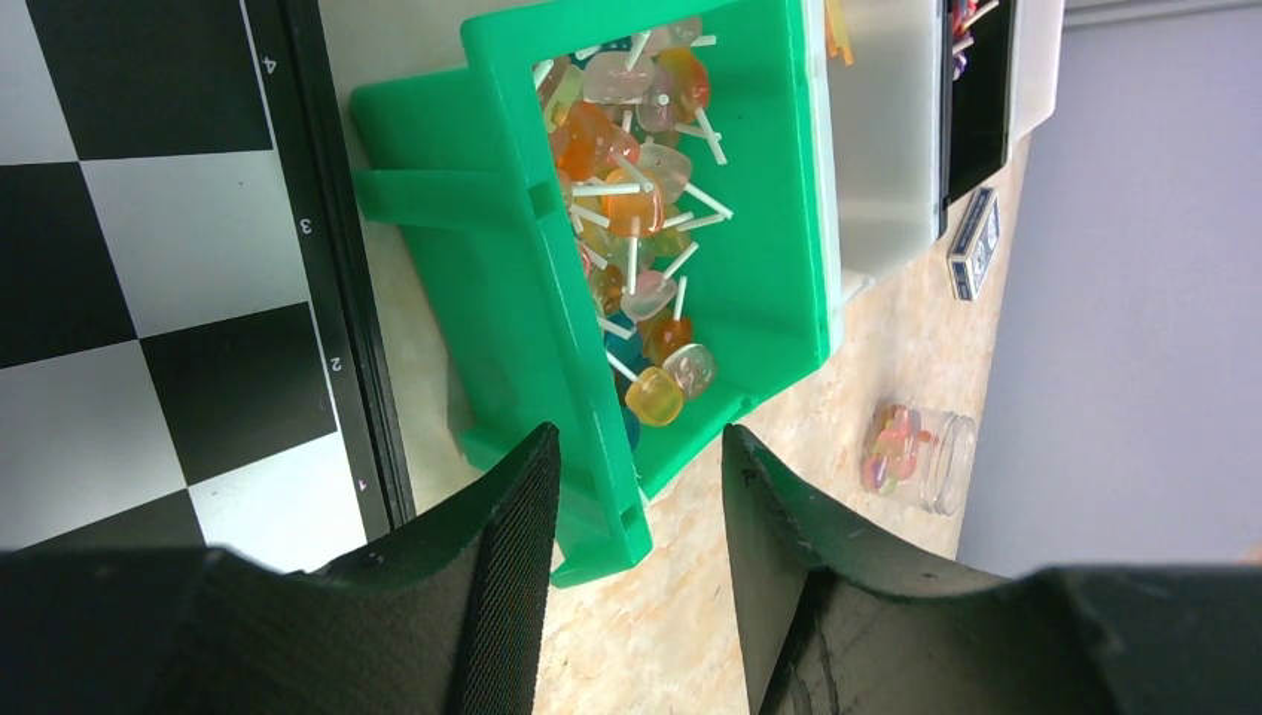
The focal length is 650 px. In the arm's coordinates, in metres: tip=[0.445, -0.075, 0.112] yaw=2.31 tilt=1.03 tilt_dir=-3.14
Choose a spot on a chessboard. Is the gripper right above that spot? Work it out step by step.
Chessboard: at (198, 431)
Going straight down, the gripper lands at: (593, 427)
Gap right in the image ≈ -0.070 m
Gap up in the image ≈ 0.004 m
Image right, in the arm's axes = (cos(yaw), sin(yaw)) = (cos(2.31), sin(2.31)) = (-0.674, 0.739)
Image up, in the arm's axes = (-sin(yaw), cos(yaw)) = (-0.739, -0.674)
Move = gap right · image right + gap up · image up = -0.070 · (-0.674, 0.739) + 0.004 · (-0.739, -0.674) = (0.044, -0.054) m
Target = tip + move = (0.445, -0.075) + (0.044, -0.054) = (0.489, -0.129) m
Distance to move = √(0.044² + (-0.054)²) = 0.070 m
Lined up (within 0.02 m)? 0.070 ≥ 0.02, so no
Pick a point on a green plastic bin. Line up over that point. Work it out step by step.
Green plastic bin: at (457, 182)
Going straight down, the gripper lands at: (593, 427)
Gap right in the image ≈ -0.025 m
Gap up in the image ≈ 0.058 m
Image right, in the arm's axes = (cos(yaw), sin(yaw)) = (cos(2.31), sin(2.31)) = (-0.674, 0.739)
Image up, in the arm's axes = (-sin(yaw), cos(yaw)) = (-0.739, -0.674)
Move = gap right · image right + gap up · image up = -0.025 · (-0.674, 0.739) + 0.058 · (-0.739, -0.674) = (-0.026, -0.058) m
Target = tip + move = (0.445, -0.075) + (-0.026, -0.058) = (0.419, -0.133) m
Distance to move = √((-0.026)² + (-0.058)²) = 0.064 m
Lined up already (within 0.02 m)? 0.064 ≥ 0.02, so no
